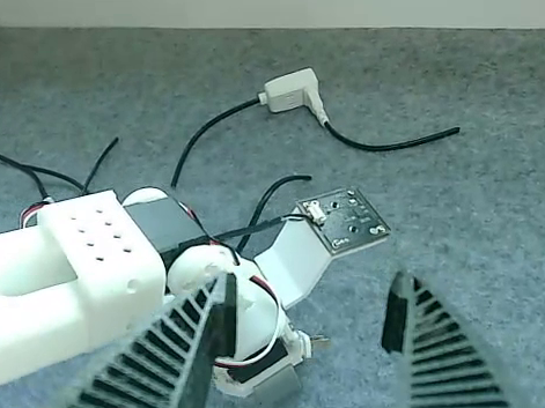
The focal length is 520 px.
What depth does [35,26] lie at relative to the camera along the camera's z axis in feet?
2.254

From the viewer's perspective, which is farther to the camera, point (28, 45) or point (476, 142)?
point (28, 45)

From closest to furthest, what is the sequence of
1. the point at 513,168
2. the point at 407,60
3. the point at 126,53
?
the point at 513,168 → the point at 407,60 → the point at 126,53

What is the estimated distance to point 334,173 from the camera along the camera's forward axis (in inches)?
16.89

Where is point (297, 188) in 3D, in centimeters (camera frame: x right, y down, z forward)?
(2.1, -1.2, 42.7)

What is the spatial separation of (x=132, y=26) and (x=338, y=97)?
1.028 ft

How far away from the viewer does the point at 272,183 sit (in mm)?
435

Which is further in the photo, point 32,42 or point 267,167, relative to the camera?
point 32,42

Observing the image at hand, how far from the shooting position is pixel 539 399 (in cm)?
30.8

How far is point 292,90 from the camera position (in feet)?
1.542

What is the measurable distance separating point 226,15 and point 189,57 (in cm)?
7.6

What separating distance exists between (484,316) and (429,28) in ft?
1.001

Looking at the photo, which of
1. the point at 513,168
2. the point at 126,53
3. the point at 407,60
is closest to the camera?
the point at 513,168

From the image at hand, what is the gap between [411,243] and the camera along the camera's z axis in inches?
14.94

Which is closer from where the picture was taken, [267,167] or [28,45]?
[267,167]

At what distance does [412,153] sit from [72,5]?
472 mm

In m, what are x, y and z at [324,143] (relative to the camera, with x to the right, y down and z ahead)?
(0.045, -0.052, 0.450)

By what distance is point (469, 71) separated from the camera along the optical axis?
46.9 centimetres

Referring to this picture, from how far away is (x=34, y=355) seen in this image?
0.633ft

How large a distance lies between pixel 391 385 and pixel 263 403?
0.080 meters

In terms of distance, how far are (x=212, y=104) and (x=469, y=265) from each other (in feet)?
0.920

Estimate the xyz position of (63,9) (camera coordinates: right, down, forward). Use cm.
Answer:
(-26.5, -24.6, 65.4)

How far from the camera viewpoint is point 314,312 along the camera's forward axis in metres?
0.362
